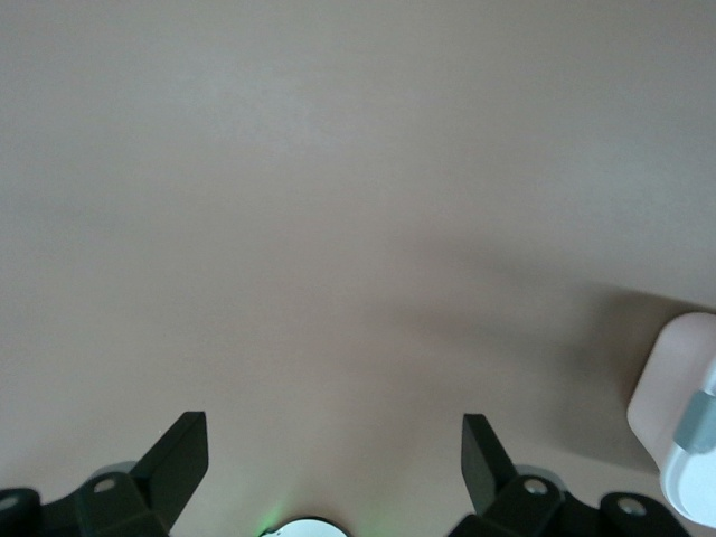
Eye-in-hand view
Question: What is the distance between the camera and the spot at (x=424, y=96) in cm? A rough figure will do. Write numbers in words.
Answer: fifty-five centimetres

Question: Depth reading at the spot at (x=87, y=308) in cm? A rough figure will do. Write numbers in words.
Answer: sixty-five centimetres

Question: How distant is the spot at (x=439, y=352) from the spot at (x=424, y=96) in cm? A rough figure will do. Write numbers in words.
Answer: thirty-five centimetres

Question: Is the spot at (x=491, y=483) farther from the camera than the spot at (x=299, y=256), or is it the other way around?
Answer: the spot at (x=299, y=256)

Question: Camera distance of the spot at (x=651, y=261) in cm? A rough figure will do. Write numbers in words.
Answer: fifty-seven centimetres

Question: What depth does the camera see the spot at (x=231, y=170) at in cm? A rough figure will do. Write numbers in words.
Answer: fifty-nine centimetres

